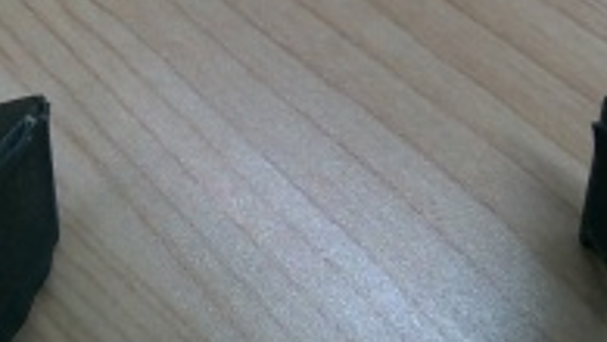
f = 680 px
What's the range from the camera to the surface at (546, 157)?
Roughly 11.2 cm from the viewpoint.
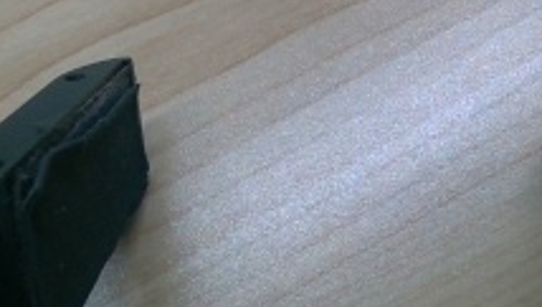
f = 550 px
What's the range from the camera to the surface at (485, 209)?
Roughly 9.9 cm from the viewpoint.
